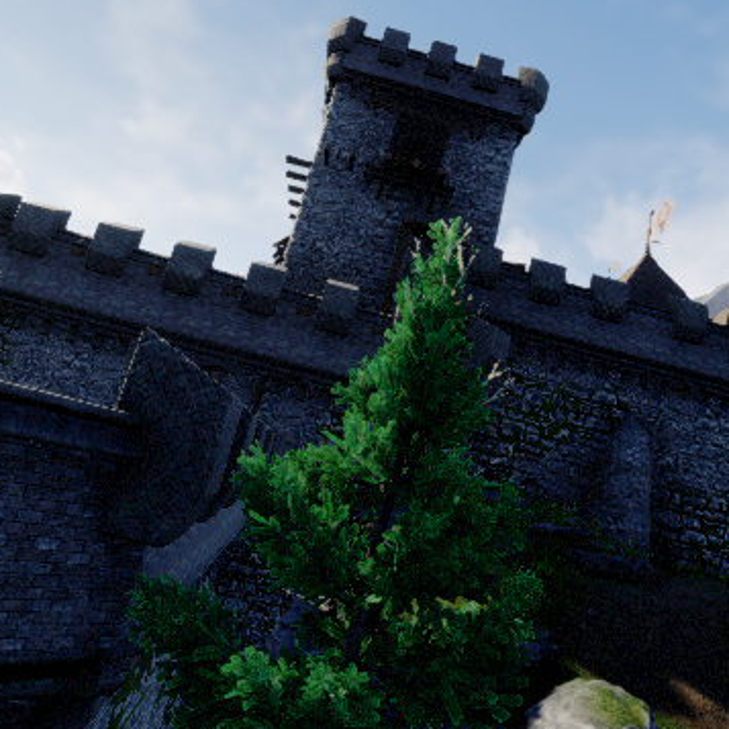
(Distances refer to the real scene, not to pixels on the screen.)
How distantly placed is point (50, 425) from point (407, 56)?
31.3 metres

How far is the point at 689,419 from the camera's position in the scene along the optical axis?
97.8 feet

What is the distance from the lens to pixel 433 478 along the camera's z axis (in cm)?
668

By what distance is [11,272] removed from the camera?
24.9 m

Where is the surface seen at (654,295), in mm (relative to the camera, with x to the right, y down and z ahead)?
(20887, -5139, 46288)

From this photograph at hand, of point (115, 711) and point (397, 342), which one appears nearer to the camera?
point (397, 342)

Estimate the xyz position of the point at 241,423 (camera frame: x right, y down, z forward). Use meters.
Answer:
(-1.95, 0.90, 10.64)

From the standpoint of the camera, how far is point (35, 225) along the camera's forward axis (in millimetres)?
24647

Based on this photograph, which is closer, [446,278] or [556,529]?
[446,278]

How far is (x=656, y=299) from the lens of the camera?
4601 centimetres

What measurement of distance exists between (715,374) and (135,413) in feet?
94.9

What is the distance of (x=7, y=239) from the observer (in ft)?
82.0

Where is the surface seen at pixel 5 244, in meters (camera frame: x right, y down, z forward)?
(-13.75, -4.71, 24.98)

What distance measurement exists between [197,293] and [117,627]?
18626mm

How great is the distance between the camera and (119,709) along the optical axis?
40.0 ft

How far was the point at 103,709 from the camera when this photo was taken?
10.7m

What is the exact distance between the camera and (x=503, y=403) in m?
29.2

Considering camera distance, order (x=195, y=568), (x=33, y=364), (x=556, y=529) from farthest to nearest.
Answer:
(x=33, y=364) > (x=556, y=529) > (x=195, y=568)

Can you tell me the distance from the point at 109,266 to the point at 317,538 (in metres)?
21.2

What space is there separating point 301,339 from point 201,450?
18.0 m

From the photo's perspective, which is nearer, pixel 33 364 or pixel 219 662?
pixel 219 662

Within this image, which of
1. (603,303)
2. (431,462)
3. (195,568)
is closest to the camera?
(431,462)

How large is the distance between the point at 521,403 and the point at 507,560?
28.7 feet
